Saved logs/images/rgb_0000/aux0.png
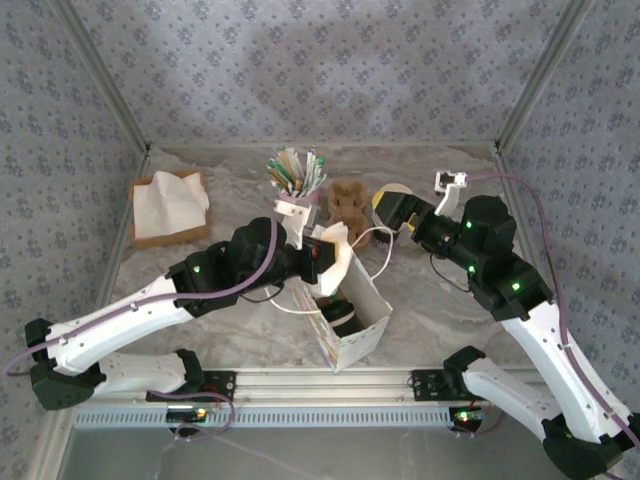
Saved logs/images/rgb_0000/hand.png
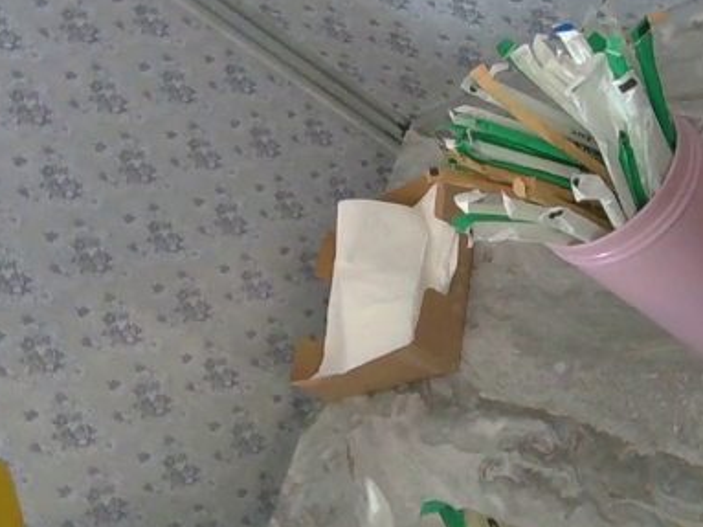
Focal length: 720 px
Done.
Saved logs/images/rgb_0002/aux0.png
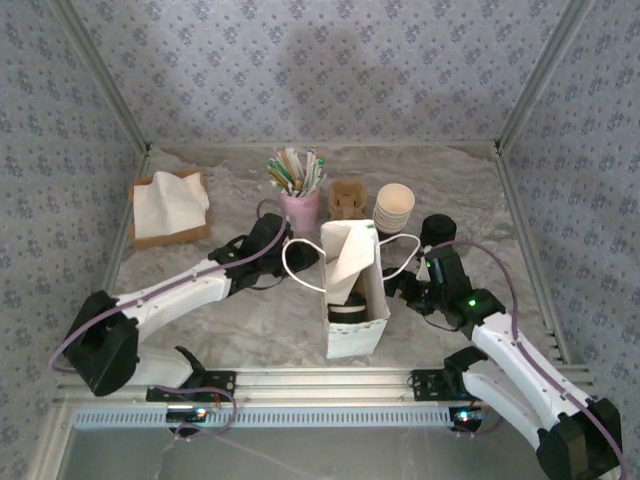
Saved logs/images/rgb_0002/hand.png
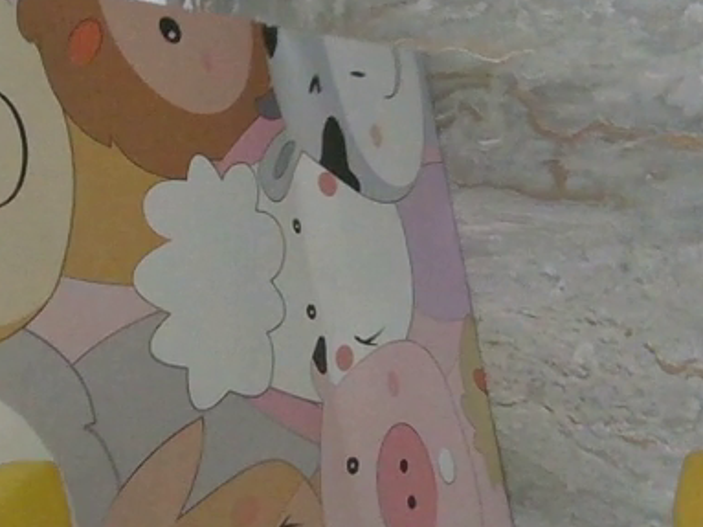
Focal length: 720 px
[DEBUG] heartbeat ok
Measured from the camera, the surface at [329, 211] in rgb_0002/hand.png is 0.163 meters away.
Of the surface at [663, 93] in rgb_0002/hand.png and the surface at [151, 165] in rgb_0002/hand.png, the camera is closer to the surface at [151, 165] in rgb_0002/hand.png.
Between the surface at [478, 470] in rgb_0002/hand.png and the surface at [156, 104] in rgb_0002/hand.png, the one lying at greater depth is the surface at [478, 470] in rgb_0002/hand.png.
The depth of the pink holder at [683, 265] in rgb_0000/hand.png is 0.397 meters.
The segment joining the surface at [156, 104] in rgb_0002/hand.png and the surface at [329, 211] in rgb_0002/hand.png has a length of 0.048 meters.
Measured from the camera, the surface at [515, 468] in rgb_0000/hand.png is 0.569 meters away.
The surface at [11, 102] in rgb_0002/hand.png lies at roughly 0.110 meters from the camera.
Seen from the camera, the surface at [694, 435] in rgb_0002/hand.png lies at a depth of 0.163 meters.
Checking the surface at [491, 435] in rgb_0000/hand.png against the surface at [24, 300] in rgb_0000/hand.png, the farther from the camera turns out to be the surface at [24, 300] in rgb_0000/hand.png.
